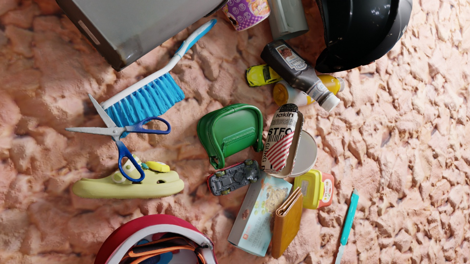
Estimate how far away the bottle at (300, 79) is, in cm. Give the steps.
Edge pixels: (266, 44), (334, 107)
True size: about 20.1 cm
Size in the image = sqrt((334 - 266)^2 + (107 - 44)^2) = 93 px
Focal length: about 340 px
Distance = focal length * true size / size in the image = 340 * 20.1 / 93 = 73.5 cm
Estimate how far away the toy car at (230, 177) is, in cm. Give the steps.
Edge pixels: (209, 188), (258, 167)
True size: about 11.4 cm
Size in the image = sqrt((258 - 209)^2 + (188 - 167)^2) = 53 px
Distance = focal length * true size / size in the image = 340 * 11.4 / 53 = 73.1 cm
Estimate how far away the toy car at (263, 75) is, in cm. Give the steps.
Edge pixels: (247, 82), (280, 76)
True size: about 7.7 cm
Size in the image = sqrt((280 - 247)^2 + (82 - 76)^2) = 34 px
Distance = focal length * true size / size in the image = 340 * 7.7 / 34 = 77.0 cm
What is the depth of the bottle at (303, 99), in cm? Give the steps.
Edge pixels: (272, 96), (344, 85)
True size: about 17.3 cm
Size in the image = sqrt((344 - 272)^2 + (96 - 85)^2) = 73 px
Distance = focal length * true size / size in the image = 340 * 17.3 / 73 = 80.6 cm
